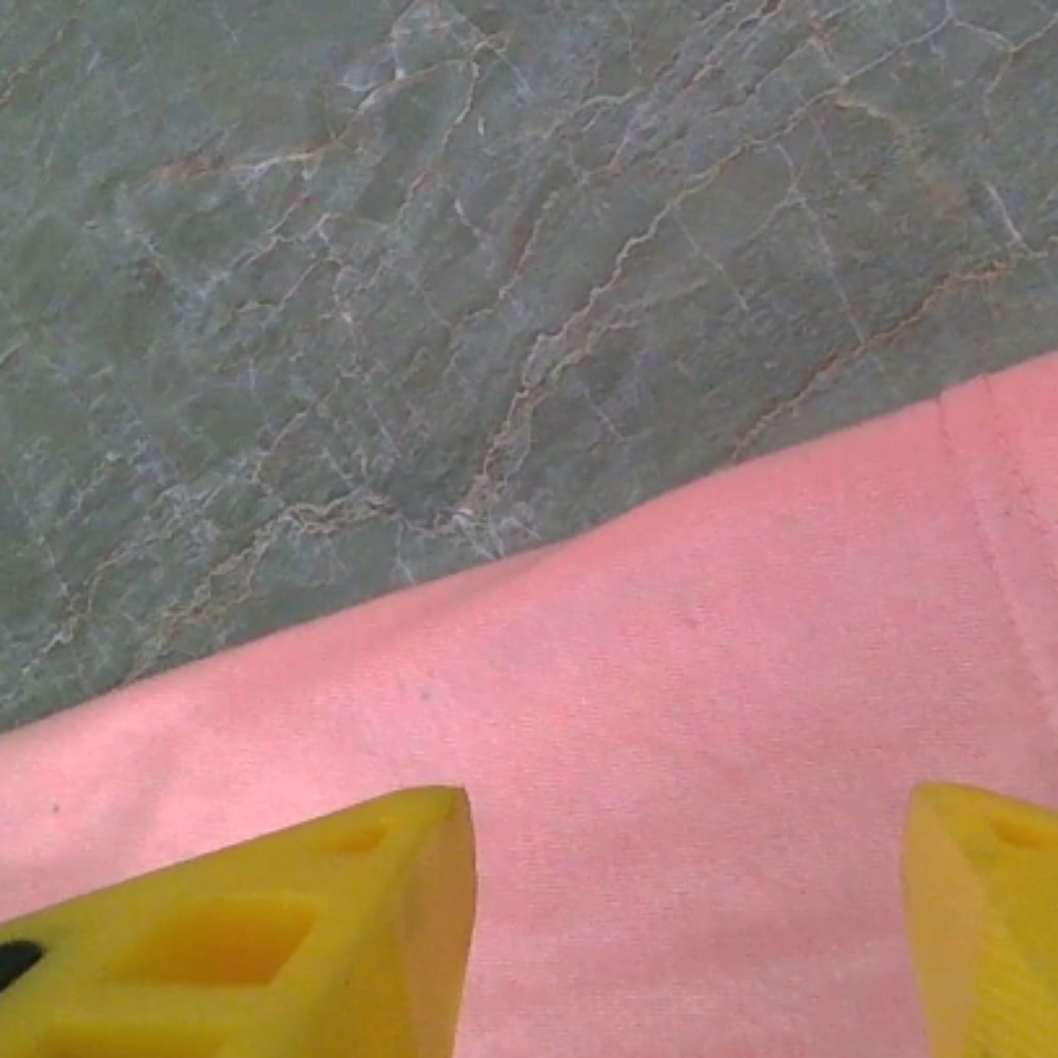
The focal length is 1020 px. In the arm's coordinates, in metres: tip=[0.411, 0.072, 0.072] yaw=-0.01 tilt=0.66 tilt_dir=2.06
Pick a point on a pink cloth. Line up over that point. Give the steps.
Pink cloth: pixel (687, 705)
Spot straight below the gripper: (819, 741)
Error right in the picture ≈ -0.020 m
Error up in the picture ≈ 0.004 m
Picture right, in the arm's axes = (cos(yaw), sin(yaw)) = (cos(-0.01), sin(-0.01)) = (1.000, -0.010)
Picture up, in the arm's axes = (-sin(yaw), cos(yaw)) = (0.010, 1.000)
Move = error right × picture right + error up × picture up = -0.020 × (1.000, -0.010) + 0.004 × (0.010, 1.000) = (-0.020, 0.004) m
Target = tip + move = (0.411, 0.072) + (-0.020, 0.004) = (0.391, 0.076) m
Distance to move = √((-0.020)² + 0.004²) = 0.02040 m
Lined up before the move (within 0.02 m)? 0.02040 ≥ 0.02, so no
